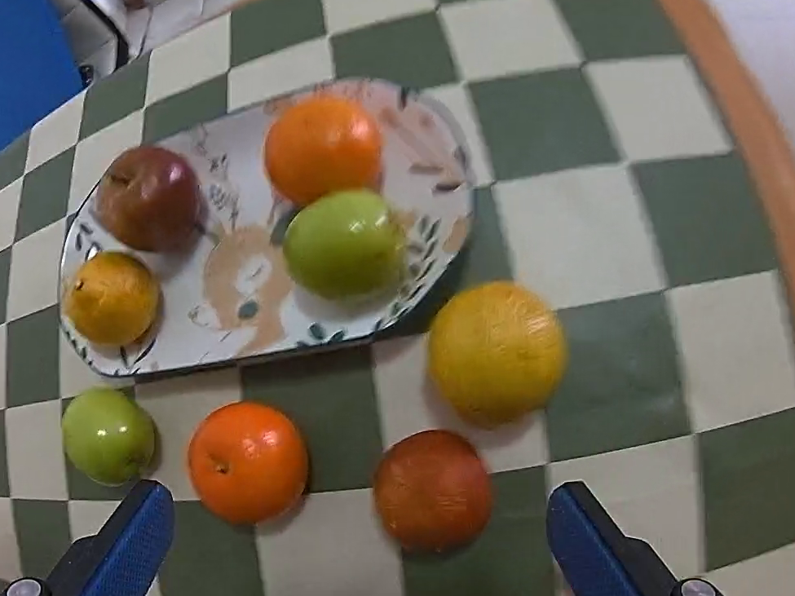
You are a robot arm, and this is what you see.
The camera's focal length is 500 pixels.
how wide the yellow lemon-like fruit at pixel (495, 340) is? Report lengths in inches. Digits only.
2.3
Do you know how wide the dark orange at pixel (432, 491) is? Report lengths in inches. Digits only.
1.9
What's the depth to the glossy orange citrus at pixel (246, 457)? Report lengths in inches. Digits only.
8.9
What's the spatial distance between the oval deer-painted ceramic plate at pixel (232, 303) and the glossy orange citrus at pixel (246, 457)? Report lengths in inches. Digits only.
3.8
